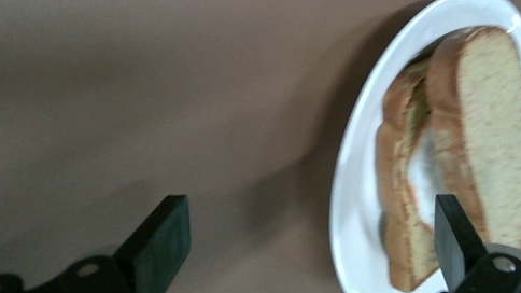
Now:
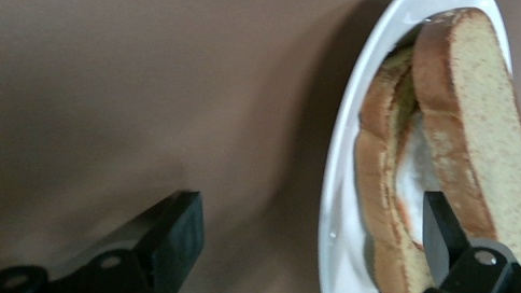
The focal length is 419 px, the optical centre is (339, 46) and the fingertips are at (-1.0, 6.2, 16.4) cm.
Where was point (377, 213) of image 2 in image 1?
[390, 192]
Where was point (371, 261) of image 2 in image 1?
[384, 231]
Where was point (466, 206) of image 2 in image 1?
[461, 194]
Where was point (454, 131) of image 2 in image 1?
[455, 131]
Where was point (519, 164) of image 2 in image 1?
out of view
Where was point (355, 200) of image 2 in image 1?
[374, 179]
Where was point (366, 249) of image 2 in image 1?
[381, 221]
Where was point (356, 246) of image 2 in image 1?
[372, 217]
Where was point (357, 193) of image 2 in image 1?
[376, 173]
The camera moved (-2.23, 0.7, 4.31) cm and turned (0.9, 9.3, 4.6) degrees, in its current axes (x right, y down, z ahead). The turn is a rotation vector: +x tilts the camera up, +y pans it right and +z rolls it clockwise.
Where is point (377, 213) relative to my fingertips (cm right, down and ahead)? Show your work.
Same point in image 1: (390, 192)
Lens distortion: small
Corrected for the turn = (390, 192) rotated by (-0.9, -9.3, -4.6) degrees = (334, 196)
Parallax in x = 334 - 377 = -43 px
Pixels from centre = 334 - 339 = -5 px
Depth = (focal length · move right - pixels from centre · move ahead) / parallax = (419 · (-2.23) - (-5) · 4.31) / (-43) = (-934.37 - (-21.55)) / (-43) = -912.82 / (-43) = 21.2 cm
Right of the camera = (x - centre x) · depth / focal length = (377 - 339) · 21.2 / 419 = 1.9 cm
Down from the camera = (y - centre y) · depth / focal length = (213 - 46) · 21.2 / 419 = 8.4 cm
From the fingertips = (right, down, depth) - fingertips = (1.9, 8.4, 21.2) - (-1.0, 6.2, 16.4) = (2.9, 2.2, 4.8) cm
Between the fingers? no
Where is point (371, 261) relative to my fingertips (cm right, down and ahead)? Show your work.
Same point in image 1: (384, 231)
Lens distortion: small
Corrected for the turn = (384, 231) rotated by (-0.9, -9.3, -4.6) degrees = (331, 236)
Parallax in x = 331 - 371 = -40 px
Pixels from centre = 331 - 339 = -8 px
Depth = (focal length · move right - pixels from centre · move ahead) / parallax = (419 · (-2.23) - (-8) · 4.31) / (-40) = (-934.37 - (-34.48)) / (-40) = -899.89 / (-40) = 22.5 cm
Right of the camera = (x - centre x) · depth / focal length = (371 - 339) · 22.5 / 419 = 1.7 cm
Down from the camera = (y - centre y) · depth / focal length = (261 - 46) · 22.5 / 419 = 11.5 cm
From the fingertips = (right, down, depth) - fingertips = (1.7, 11.5, 22.5) - (-1.0, 6.2, 16.4) = (2.7, 5.3, 6.1) cm
Between the fingers? no
